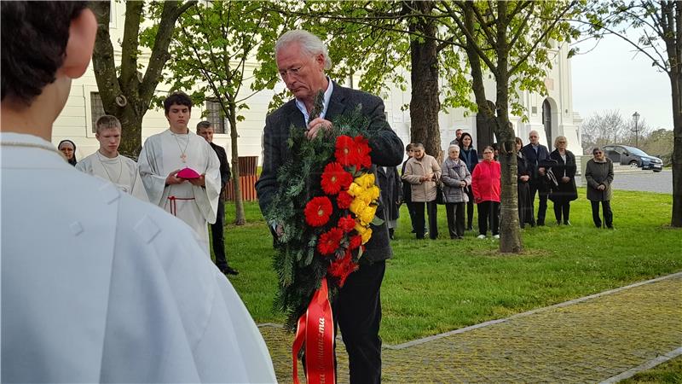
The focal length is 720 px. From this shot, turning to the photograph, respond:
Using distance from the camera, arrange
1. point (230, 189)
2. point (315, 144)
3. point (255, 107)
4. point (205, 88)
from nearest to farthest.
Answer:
1. point (315, 144)
2. point (205, 88)
3. point (230, 189)
4. point (255, 107)

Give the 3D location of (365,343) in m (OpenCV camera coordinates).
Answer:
(0.14, 0.86, 4.12)

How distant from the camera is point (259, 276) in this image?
10938 mm

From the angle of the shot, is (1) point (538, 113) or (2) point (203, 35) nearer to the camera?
(2) point (203, 35)

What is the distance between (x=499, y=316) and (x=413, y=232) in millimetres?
8477

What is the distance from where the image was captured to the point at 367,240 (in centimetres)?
405

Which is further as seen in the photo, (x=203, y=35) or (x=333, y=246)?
(x=203, y=35)

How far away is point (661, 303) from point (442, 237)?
7356 millimetres

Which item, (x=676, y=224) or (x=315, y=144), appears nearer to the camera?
(x=315, y=144)

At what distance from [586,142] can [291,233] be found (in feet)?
175

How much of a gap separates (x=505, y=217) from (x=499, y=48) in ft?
9.92

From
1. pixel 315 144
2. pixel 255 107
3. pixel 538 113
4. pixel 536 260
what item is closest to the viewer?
pixel 315 144

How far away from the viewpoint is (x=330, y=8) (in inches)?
588

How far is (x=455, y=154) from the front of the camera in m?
15.4

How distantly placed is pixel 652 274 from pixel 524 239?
428cm

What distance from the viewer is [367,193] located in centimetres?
407

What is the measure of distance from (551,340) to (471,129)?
35908mm

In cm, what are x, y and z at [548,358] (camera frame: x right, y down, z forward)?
(173, 139, 603)

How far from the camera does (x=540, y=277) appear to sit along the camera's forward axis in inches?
406

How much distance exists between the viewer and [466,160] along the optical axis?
53.6ft

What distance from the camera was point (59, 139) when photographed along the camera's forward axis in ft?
93.5

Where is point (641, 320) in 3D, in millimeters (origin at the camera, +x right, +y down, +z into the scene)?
(3105, 1326, 7469)

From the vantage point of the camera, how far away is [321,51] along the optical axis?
416 centimetres
